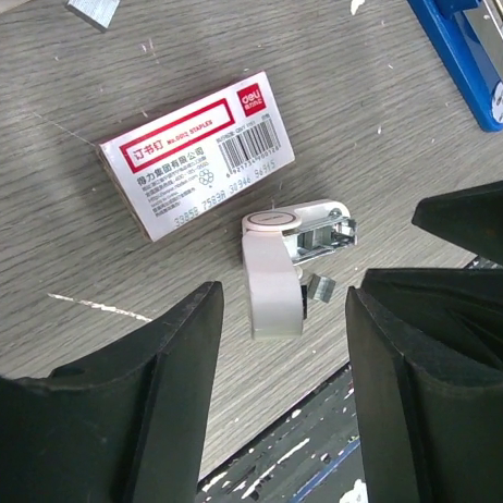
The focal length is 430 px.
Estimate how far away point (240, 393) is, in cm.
21.7
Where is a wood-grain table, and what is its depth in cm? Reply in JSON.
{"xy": [38, 231], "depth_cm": 14.4}
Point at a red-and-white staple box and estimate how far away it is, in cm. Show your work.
Pixel: (196, 160)
Endpoints: (123, 194), (282, 122)
Size in the image = sqrt((282 - 123)^2 + (194 - 122)^2) = 175 px
True size: about 6.8 cm
Distance from the camera = focal length * true size / size in the image = 430 * 6.8 / 175 = 16.7 cm
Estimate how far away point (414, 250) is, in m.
0.277
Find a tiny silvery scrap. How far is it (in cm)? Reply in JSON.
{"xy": [321, 286], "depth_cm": 23.2}
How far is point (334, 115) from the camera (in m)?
0.210
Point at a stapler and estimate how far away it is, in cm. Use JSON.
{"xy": [474, 46], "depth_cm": 24.4}
